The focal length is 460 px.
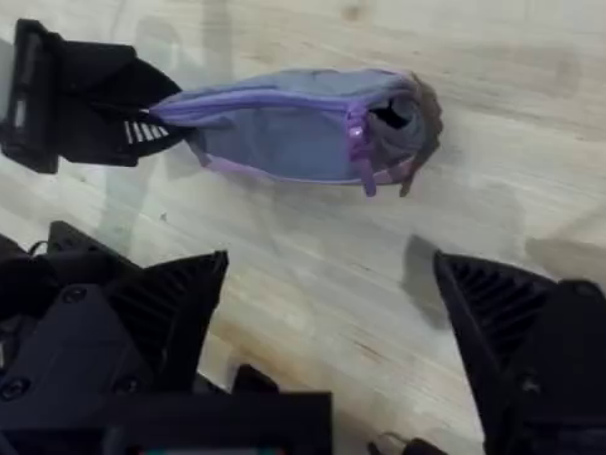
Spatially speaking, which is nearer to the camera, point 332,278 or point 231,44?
point 332,278

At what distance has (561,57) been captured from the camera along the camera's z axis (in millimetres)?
284

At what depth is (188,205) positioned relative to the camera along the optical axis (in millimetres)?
478

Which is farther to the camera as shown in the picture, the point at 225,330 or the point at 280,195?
the point at 225,330

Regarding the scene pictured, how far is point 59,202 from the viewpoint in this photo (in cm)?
60.4

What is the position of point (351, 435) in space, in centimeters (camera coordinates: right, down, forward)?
(4.1, 17.4, 38.6)

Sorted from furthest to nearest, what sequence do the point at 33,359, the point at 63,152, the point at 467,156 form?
the point at 63,152, the point at 467,156, the point at 33,359

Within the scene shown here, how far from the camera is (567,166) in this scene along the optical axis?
0.939 feet

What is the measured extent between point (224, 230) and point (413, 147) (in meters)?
0.216

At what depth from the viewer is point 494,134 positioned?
310mm

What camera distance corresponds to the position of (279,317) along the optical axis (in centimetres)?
42.1

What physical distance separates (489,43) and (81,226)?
49.9cm

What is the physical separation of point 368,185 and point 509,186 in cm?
9.6

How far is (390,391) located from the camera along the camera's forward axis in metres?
0.363

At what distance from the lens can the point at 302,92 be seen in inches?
11.36

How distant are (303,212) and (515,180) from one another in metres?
0.173

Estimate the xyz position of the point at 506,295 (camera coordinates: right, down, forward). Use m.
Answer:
(0.064, 0.021, 0.142)

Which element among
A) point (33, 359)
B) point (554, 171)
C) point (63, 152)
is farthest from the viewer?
point (63, 152)

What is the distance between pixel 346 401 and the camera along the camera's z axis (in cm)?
38.7

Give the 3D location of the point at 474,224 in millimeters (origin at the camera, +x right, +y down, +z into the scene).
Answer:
(121, -2, 321)

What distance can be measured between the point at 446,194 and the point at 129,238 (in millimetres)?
363

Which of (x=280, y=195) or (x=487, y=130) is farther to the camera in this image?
(x=280, y=195)
